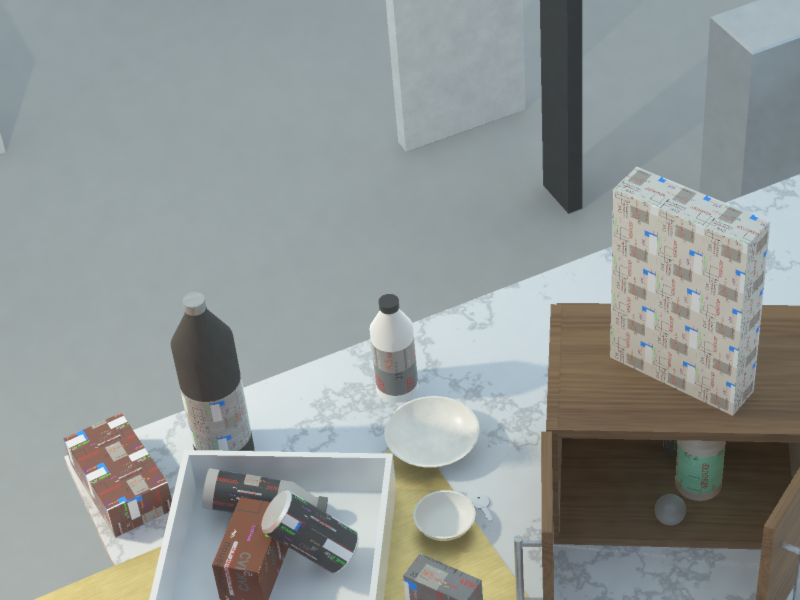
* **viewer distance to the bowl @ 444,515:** 247 centimetres
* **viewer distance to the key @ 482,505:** 248 centimetres
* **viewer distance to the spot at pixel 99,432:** 256 centimetres
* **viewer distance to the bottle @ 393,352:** 257 centimetres
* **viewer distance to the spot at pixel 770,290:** 277 centimetres
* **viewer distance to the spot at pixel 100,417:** 394 centimetres
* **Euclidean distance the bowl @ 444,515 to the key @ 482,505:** 6 centimetres
